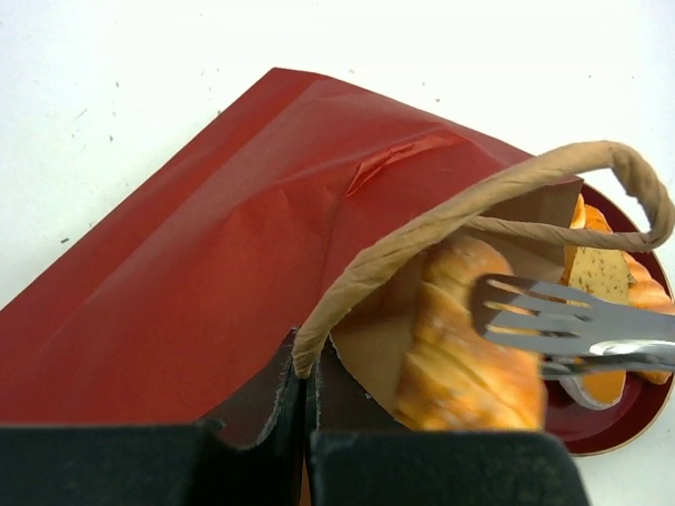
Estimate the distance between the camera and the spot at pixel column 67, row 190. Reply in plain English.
Around 393 mm.
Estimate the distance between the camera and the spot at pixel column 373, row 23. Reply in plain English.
Around 537 mm.
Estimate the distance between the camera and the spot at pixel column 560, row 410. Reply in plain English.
Around 417 mm.
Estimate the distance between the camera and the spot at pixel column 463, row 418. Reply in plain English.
Around 183 mm.
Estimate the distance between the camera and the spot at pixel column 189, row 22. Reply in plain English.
Around 480 mm.
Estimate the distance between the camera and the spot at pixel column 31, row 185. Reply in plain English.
Around 388 mm.
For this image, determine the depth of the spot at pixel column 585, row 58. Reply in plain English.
Around 602 mm.
